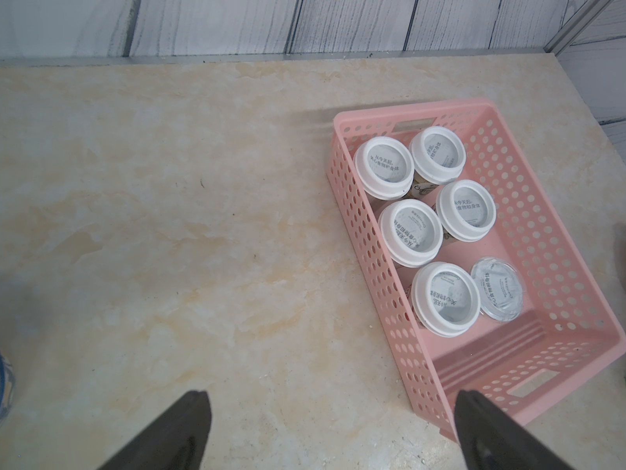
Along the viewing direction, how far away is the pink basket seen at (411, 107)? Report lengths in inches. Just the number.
12.8
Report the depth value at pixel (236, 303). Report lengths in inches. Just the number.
11.2
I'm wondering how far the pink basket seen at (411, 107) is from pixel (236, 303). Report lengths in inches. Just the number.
11.8
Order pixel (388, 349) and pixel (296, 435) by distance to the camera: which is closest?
pixel (296, 435)
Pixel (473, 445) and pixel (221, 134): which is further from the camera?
pixel (221, 134)
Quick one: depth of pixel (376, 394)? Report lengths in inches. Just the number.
11.1
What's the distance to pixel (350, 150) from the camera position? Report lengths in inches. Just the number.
13.3
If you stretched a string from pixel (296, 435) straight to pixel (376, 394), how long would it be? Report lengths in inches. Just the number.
3.7
